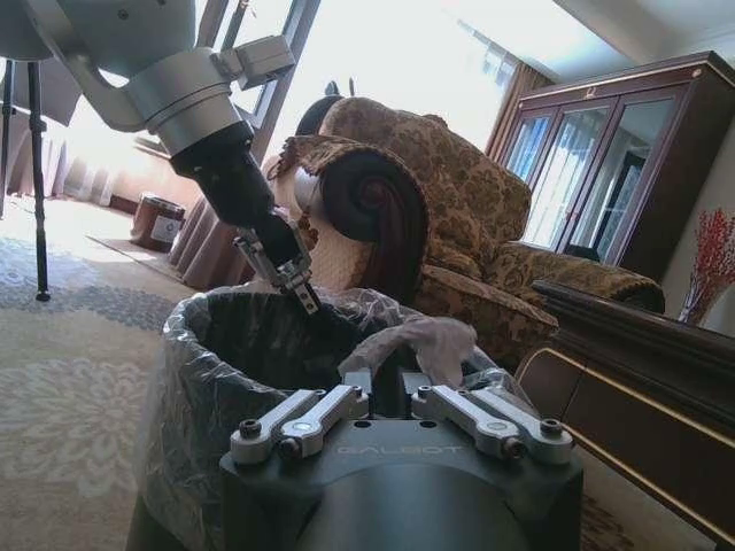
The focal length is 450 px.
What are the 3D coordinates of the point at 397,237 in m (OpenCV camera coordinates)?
(0.085, -0.098, 1.070)

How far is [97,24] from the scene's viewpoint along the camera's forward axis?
28.2 centimetres

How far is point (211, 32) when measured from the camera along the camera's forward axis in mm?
3010

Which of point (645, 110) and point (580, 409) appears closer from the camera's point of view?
point (580, 409)

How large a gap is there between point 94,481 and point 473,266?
1259 millimetres

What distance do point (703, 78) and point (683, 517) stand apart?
2821 mm

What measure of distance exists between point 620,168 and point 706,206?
20.24 inches

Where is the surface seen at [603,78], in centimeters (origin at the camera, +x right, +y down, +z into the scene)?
(163.0, -135.1, 300.3)

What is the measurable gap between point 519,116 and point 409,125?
250.1 centimetres

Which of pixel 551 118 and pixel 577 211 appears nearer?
pixel 577 211

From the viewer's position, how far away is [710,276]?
7.552 ft

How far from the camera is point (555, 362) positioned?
71.4 centimetres

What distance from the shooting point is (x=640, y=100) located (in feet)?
8.965

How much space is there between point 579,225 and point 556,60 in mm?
1501

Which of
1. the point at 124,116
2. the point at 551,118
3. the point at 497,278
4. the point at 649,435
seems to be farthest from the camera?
the point at 551,118

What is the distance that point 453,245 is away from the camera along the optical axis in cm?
162.8

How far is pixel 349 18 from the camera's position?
3.349 m

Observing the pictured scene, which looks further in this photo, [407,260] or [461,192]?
[461,192]

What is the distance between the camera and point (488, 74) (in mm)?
3818

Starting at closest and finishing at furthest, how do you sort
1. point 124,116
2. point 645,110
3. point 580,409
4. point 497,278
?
point 124,116, point 580,409, point 497,278, point 645,110

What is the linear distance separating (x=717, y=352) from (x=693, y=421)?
88mm

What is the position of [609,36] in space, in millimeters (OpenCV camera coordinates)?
(1676, -1646, 3015)

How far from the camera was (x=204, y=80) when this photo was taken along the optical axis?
0.314m
